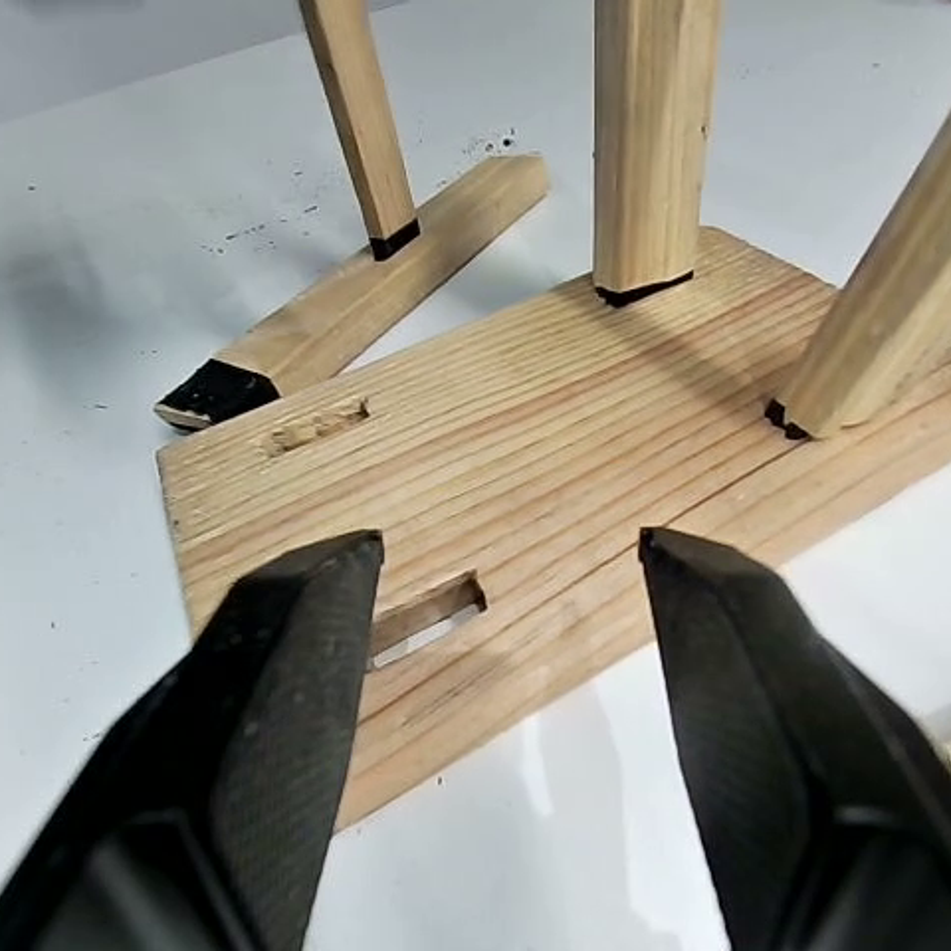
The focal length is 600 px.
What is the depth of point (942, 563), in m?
0.17
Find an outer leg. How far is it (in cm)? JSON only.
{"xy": [347, 44], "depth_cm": 22.4}
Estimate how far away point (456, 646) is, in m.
0.14
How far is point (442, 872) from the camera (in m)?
0.13
